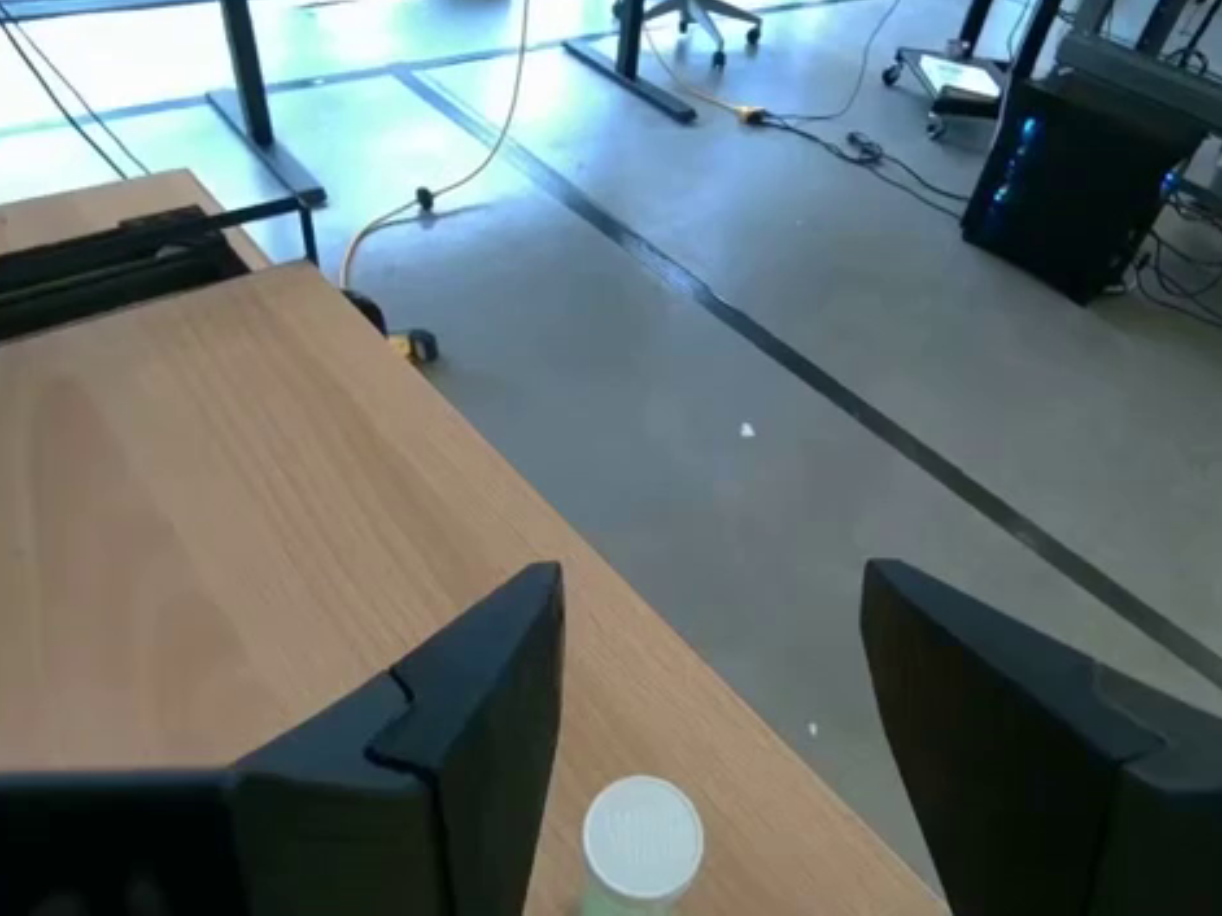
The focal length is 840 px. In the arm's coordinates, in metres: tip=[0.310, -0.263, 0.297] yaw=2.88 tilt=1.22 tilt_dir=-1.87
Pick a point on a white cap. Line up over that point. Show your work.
White cap: pixel (644, 834)
Spot straight below the gripper: (641, 888)
Gap right in the image ≈ 0.000 m
Gap up in the image ≈ 0.011 m
Image right, in the arm's axes = (cos(yaw), sin(yaw)) = (cos(2.88), sin(2.88)) = (-0.966, 0.259)
Image up, in the arm's axes = (-sin(yaw), cos(yaw)) = (-0.259, -0.966)
Move = gap right × image right + gap up × image up = 0.000 × (-0.966, 0.259) + 0.011 × (-0.259, -0.966) = (-0.003, -0.011) m
Goal = tip + move = (0.310, -0.263) + (-0.003, -0.011) = (0.307, -0.274) m
Distance to move = √((-0.003)² + (-0.011)²) = 0.011 m
Lined up before moving (within 0.02 m)? 0.011 < 0.02, so yes
